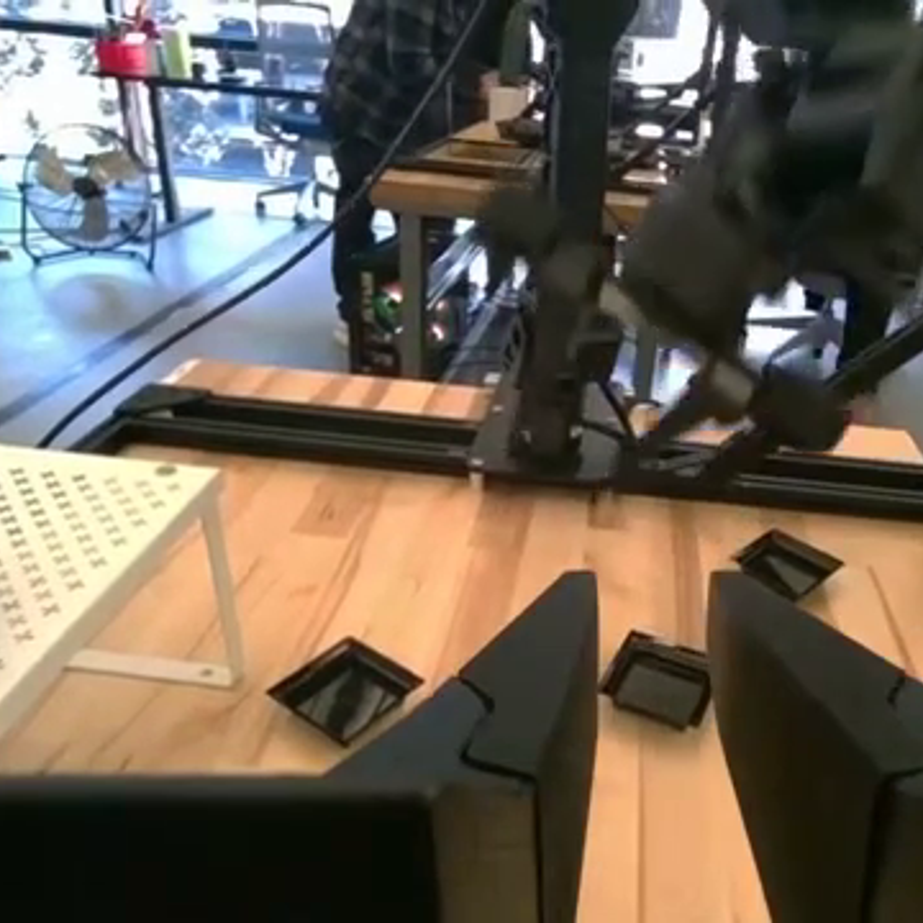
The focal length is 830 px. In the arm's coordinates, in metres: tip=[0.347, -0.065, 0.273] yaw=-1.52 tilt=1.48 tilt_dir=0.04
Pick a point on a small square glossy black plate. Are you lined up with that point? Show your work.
Small square glossy black plate: pixel (660, 688)
Where the gripper would land if it went straight down: below the picture
Error right in the picture ~ 0.046 m
Error up in the picture ~ 0.300 m
Picture right, in the arm's axes = (cos(yaw), sin(yaw)) = (cos(-1.52), sin(-1.52)) = (0.051, -0.999)
Picture up, in the arm's axes = (-sin(yaw), cos(yaw)) = (0.999, 0.051)
Move = error right * picture right + error up * picture up = 0.046 * (0.051, -0.999) + 0.300 * (0.999, 0.051) = (0.302, -0.031) m
Goal = tip + move = (0.347, -0.065) + (0.302, -0.031) = (0.649, -0.096) m
Length of the move = sqrt(0.302**2 + (-0.031)**2) = 0.304 m
Lined up (within 0.02 m)? 0.304 >= 0.02, so no
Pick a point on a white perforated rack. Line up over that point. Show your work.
White perforated rack: pixel (55, 524)
Where the gripper would land if it went straight down: below the picture
Error right in the picture ~ -0.241 m
Error up in the picture ~ 0.232 m
Picture right, in the arm's axes = (cos(yaw), sin(yaw)) = (cos(-1.52), sin(-1.52)) = (0.051, -0.999)
Picture up, in the arm's axes = (-sin(yaw), cos(yaw)) = (0.999, 0.051)
Move = error right * picture right + error up * picture up = -0.241 * (0.051, -0.999) + 0.232 * (0.999, 0.051) = (0.219, 0.253) m
Goal = tip + move = (0.347, -0.065) + (0.219, 0.253) = (0.566, 0.188) m
Length of the move = sqrt(0.219**2 + 0.253**2) = 0.335 m
Lined up before the move (within 0.02 m)? 0.335 >= 0.02, so no
